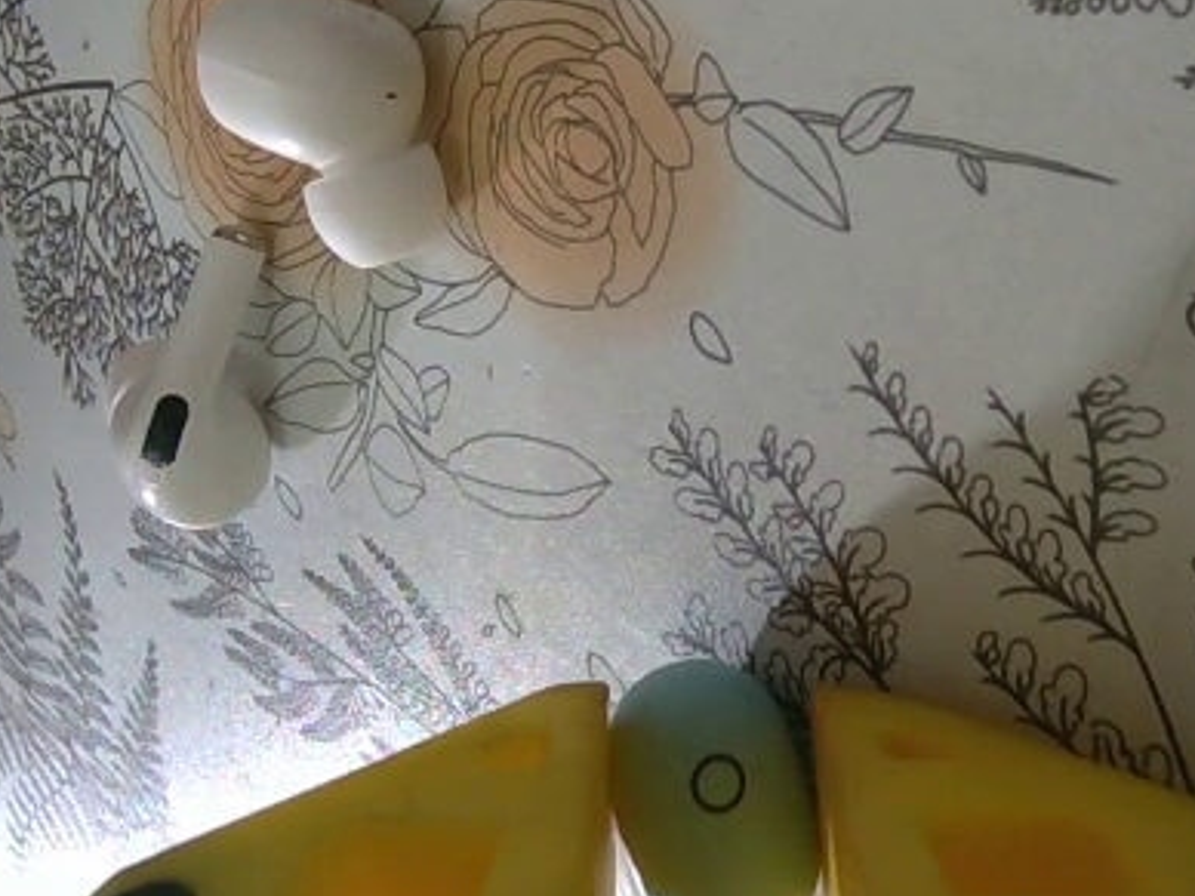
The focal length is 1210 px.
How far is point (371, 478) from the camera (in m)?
0.12
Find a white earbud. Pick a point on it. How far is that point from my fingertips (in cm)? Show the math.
Where the fingertips would meet: at (717, 743), depth ≈ 9.3 cm
White earbud: at (312, 72), depth ≈ 9.8 cm
Forward = object depth - fingertip depth = 9.8 - 9.3 = 0.5 cm
Right of the fingertips ≈ -3.3 cm
Down from the fingertips ≈ -5.3 cm
Straight-line distance = √(forward² + right² + down²) = √(0.5² + (-3.3)² + (-5.3)²) = 6.3 cm
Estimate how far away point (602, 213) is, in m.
0.10
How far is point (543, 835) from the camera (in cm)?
6.8
